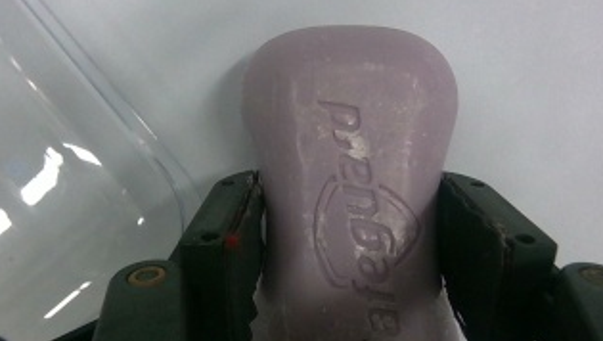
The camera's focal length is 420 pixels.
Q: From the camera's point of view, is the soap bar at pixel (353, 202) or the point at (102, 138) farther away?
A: The point at (102, 138) sits farther back.
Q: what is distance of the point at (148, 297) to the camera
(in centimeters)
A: Roughly 6cm.
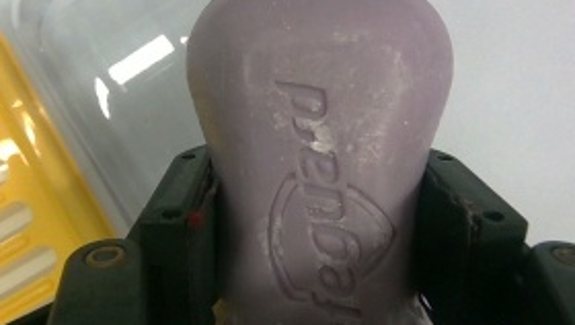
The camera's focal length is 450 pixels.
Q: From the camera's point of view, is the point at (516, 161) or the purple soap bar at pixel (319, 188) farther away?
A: The point at (516, 161) sits farther back.
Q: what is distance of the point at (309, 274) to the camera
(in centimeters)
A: Roughly 8cm.
